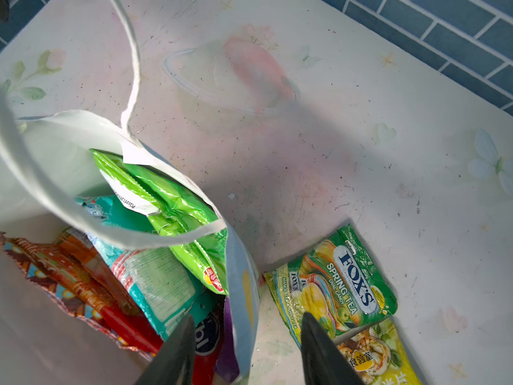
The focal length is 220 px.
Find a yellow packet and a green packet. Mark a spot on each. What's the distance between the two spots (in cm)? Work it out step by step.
Yellow packet: pixel (374, 353), depth: about 30.6 cm
Green packet: pixel (332, 284), depth: about 31.8 cm
Difference across the image: about 10.3 cm
Depth difference = 31.8 - 30.6 = 1.2 cm
Straight-line distance = sqrt(difference across the image^2 + depth difference^2) = sqrt(10.3^2 + 1.2^2) = 10.4 cm
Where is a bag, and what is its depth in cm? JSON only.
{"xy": [51, 151], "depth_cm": 15.3}
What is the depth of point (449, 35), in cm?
36.5
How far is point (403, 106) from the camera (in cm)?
39.6
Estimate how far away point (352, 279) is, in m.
0.32
